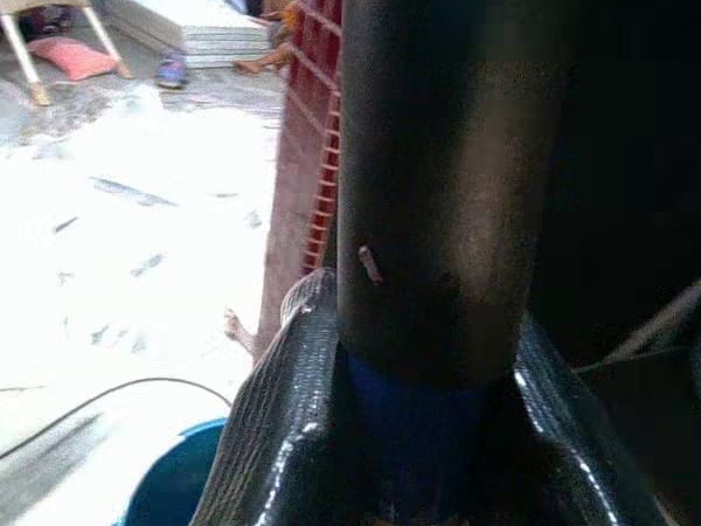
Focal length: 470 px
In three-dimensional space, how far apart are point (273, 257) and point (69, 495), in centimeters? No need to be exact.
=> approx 53 cm
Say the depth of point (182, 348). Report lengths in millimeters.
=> 1043 mm or so.
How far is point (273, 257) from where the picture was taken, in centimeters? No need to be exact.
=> Its depth is about 70 cm.
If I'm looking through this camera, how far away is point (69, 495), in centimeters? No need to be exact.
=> Point (69, 495) sits about 79 cm away.
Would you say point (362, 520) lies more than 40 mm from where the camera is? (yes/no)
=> Yes
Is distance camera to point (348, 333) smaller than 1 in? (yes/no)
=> No
